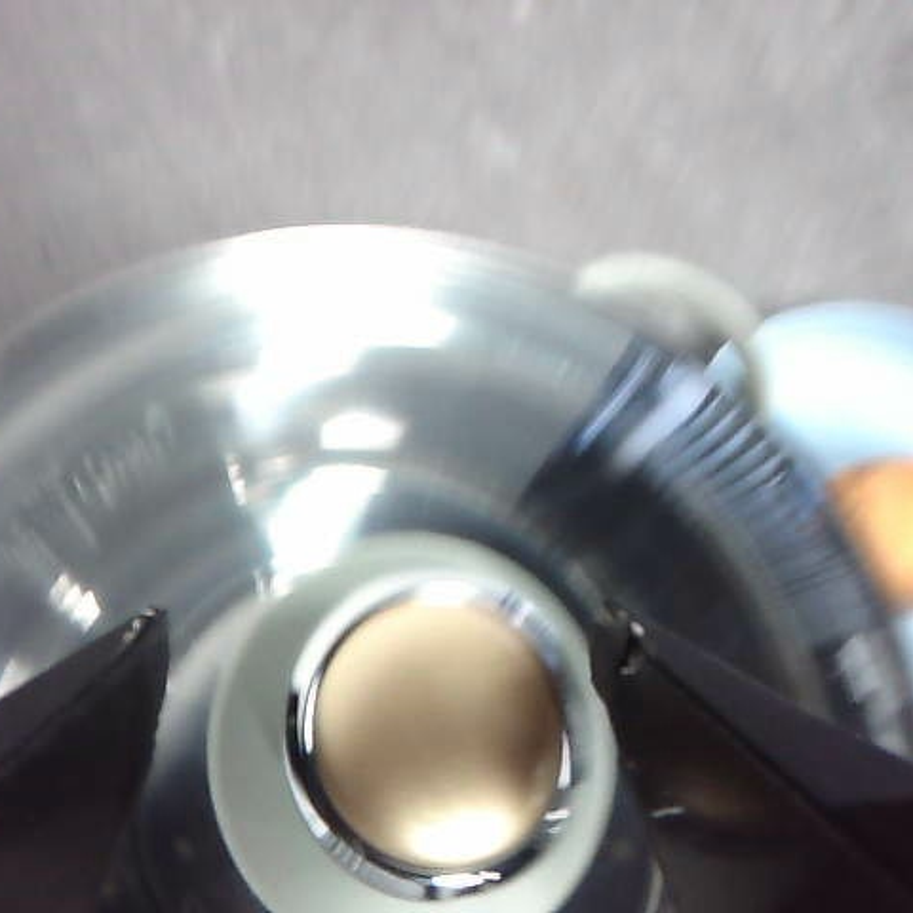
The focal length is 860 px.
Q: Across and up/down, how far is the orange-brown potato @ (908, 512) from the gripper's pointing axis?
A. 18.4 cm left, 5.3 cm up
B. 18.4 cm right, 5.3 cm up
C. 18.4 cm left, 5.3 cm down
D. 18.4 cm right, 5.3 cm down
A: D.
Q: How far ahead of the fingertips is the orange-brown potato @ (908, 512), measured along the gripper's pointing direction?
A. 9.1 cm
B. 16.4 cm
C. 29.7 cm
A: B.
